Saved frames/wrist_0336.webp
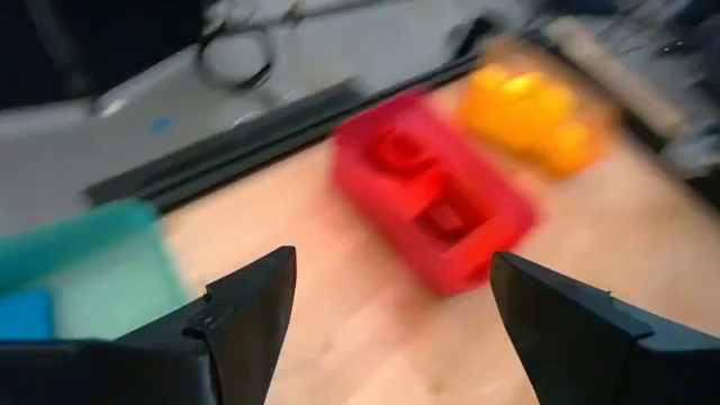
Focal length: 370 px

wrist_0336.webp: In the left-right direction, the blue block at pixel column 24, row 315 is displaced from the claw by 23.2 cm left.
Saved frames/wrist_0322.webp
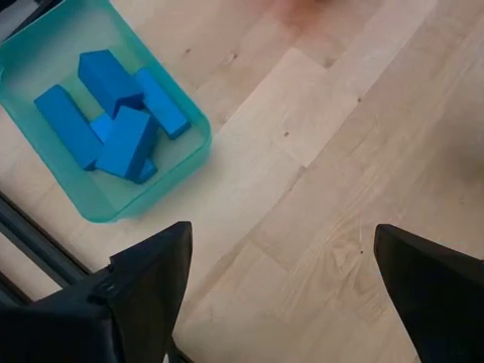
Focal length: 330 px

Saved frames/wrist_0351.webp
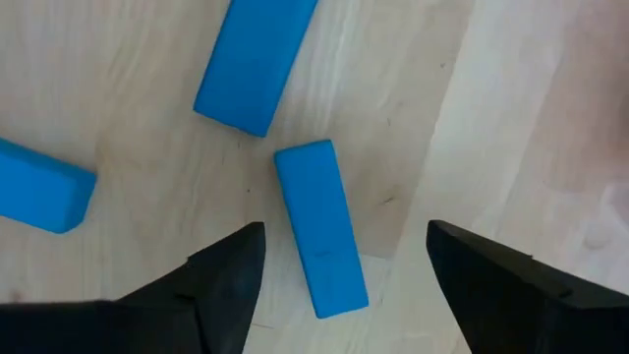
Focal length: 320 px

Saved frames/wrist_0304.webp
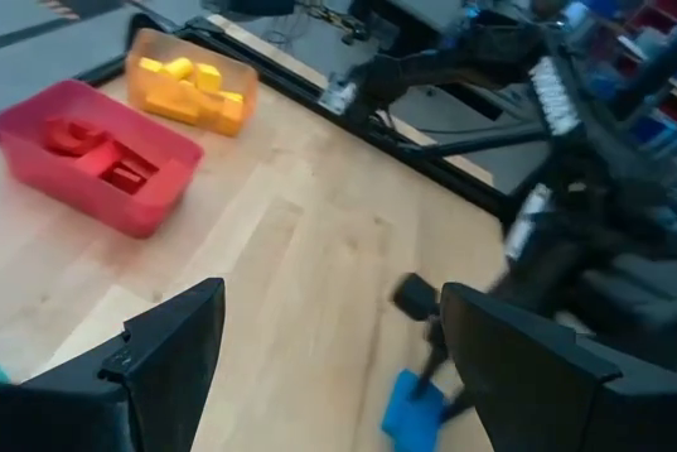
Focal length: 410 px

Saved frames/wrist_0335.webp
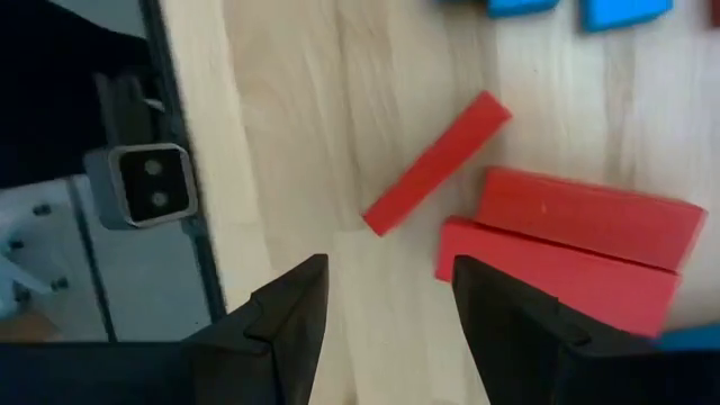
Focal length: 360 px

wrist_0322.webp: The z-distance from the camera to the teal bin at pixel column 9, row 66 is 31.9 cm.
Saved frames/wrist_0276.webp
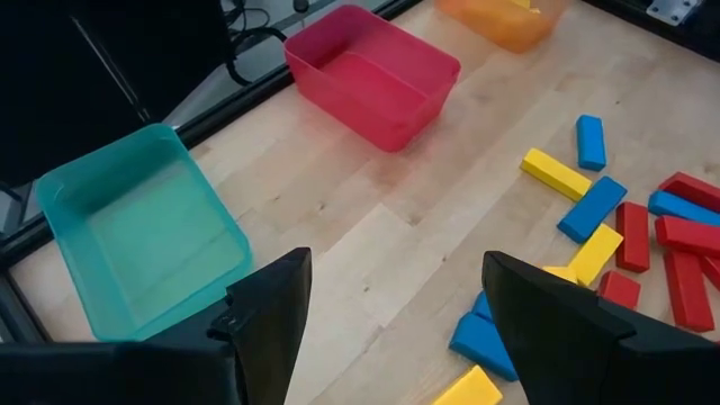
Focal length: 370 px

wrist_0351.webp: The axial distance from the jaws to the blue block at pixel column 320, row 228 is 1.7 cm.
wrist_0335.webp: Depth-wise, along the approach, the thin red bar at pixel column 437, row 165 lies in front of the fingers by 5.2 cm.
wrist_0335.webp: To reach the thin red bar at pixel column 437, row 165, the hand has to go right.
